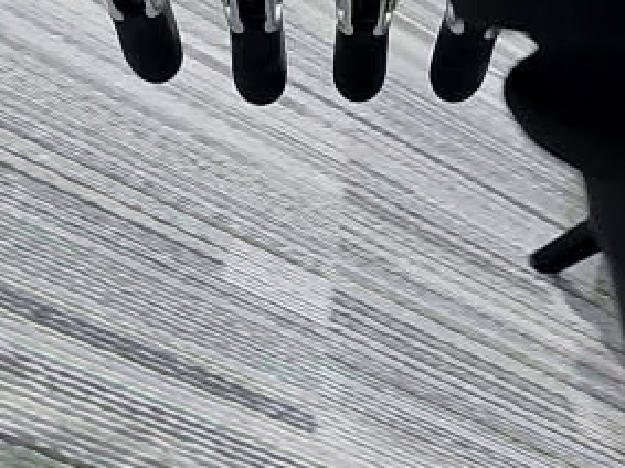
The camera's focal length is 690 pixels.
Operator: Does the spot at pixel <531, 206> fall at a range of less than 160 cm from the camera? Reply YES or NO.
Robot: YES.
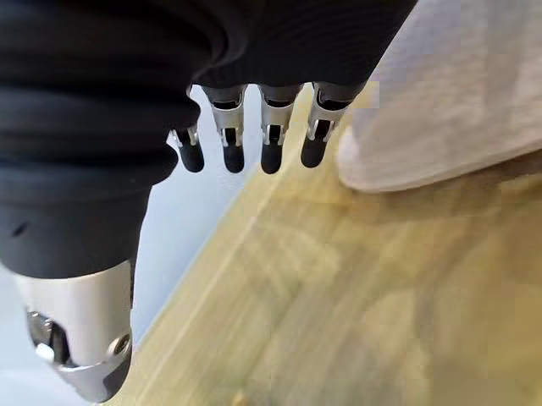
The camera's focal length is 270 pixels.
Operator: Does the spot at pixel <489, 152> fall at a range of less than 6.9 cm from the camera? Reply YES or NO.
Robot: NO.
